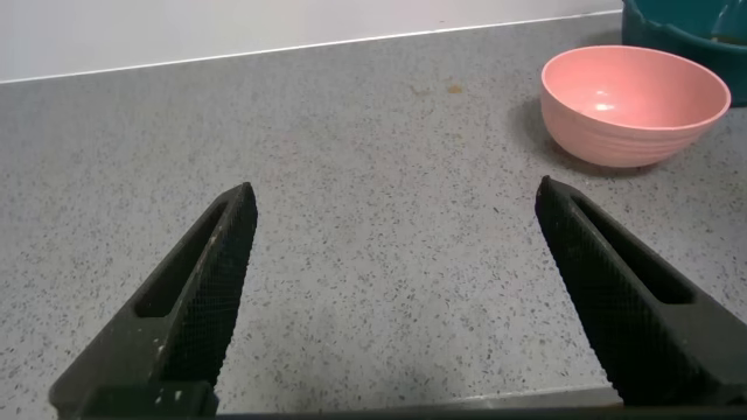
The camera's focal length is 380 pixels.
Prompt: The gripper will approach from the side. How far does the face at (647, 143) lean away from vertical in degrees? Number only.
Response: 18

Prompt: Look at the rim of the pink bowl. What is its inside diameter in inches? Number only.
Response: 5.5

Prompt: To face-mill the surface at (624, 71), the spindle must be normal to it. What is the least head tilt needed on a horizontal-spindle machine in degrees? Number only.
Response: 20

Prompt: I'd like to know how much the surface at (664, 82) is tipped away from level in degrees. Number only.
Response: 74

